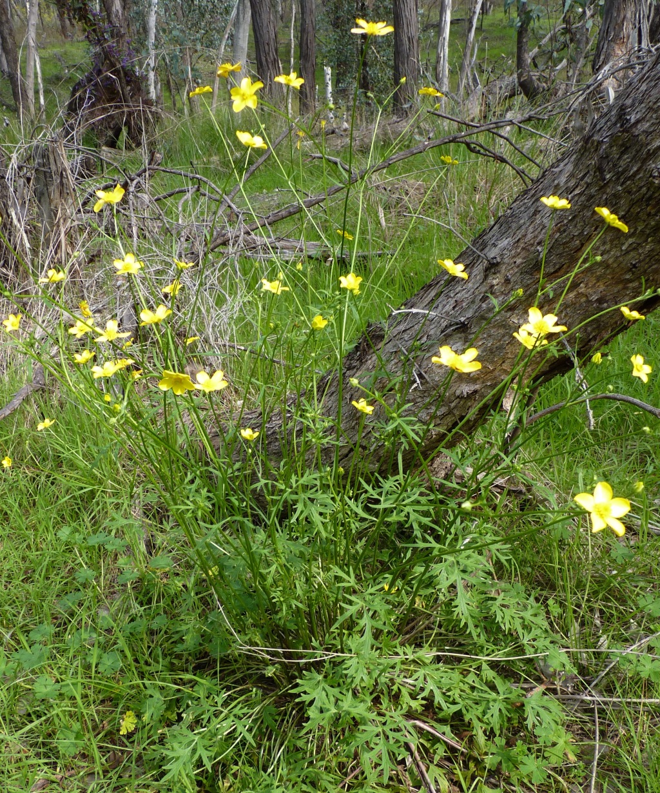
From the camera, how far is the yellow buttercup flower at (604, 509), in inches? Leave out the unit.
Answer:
17.7
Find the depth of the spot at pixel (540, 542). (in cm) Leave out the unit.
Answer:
65.8
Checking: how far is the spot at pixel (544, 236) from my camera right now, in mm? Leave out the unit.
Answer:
592
